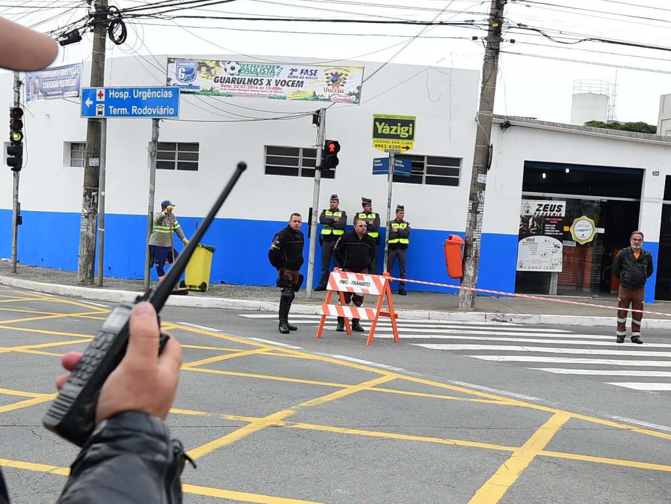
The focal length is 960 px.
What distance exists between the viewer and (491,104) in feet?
63.7

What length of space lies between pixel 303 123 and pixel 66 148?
7.09 meters

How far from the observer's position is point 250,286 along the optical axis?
23098 millimetres

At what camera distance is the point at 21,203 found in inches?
1102

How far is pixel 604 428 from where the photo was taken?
27.6 ft

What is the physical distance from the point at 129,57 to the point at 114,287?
18.4ft

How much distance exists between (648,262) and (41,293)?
12.6m

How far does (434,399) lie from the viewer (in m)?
9.49

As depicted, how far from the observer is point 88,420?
1.46m

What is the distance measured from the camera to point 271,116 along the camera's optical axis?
895 inches

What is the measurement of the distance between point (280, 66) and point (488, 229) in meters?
6.16

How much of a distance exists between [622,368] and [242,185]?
1279 cm

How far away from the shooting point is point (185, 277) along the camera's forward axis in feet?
74.8

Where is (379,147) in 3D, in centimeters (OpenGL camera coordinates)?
(106, 239, -2227)

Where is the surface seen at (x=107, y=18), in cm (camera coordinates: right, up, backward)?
(-488, 504, -2165)

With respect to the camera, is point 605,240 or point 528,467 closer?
point 528,467

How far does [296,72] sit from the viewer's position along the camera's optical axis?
71.2 ft

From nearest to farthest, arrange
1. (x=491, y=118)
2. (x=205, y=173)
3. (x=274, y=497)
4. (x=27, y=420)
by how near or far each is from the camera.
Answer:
(x=274, y=497)
(x=27, y=420)
(x=491, y=118)
(x=205, y=173)

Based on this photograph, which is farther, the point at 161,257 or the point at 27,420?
the point at 161,257

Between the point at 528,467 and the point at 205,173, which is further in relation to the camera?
the point at 205,173

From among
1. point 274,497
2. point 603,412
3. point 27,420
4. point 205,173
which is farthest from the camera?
point 205,173

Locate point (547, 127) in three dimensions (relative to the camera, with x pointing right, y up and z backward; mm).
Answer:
(5097, 2976, -22767)

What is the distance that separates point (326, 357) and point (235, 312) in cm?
647
